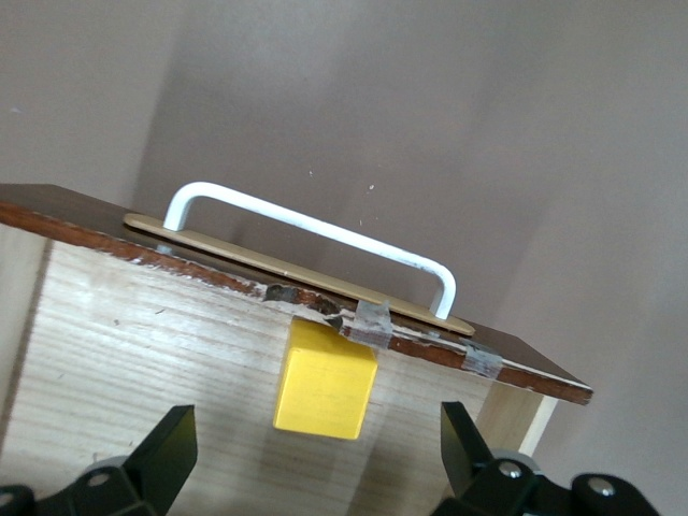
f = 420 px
| estimated 3D distance, point (430, 263) to point (425, 139) | 167 millimetres |
| camera proximity point (425, 139) vs point (662, 325) | Point (425, 139) |
| 3D dist point (662, 325) to point (640, 417) | 112 millimetres |
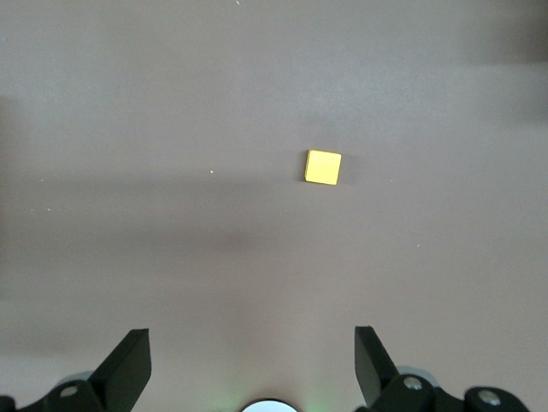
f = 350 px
| estimated 3D distance, point (411, 132) to point (116, 262) | 584 millimetres |
| 3D dist point (375, 114) to point (205, 236) | 366 millimetres |
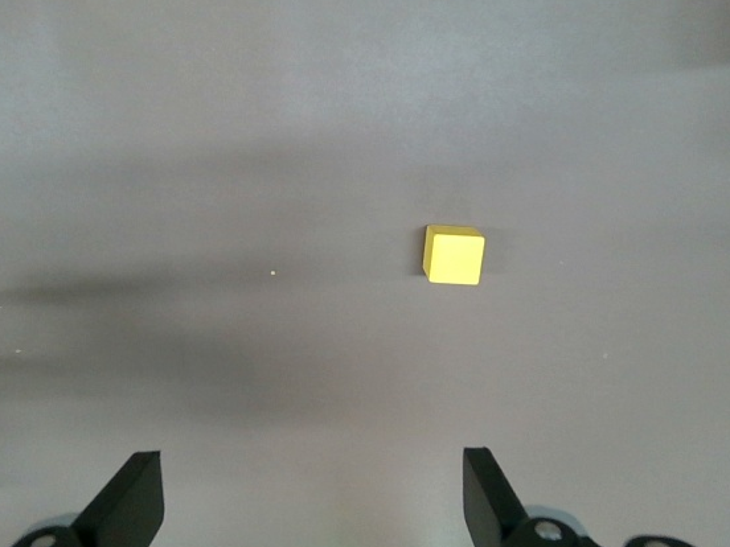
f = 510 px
| estimated 3D distance, point (525, 268) to point (138, 54) | 449 millimetres |
| 3D dist point (463, 309) to point (423, 258) | 76 millimetres |
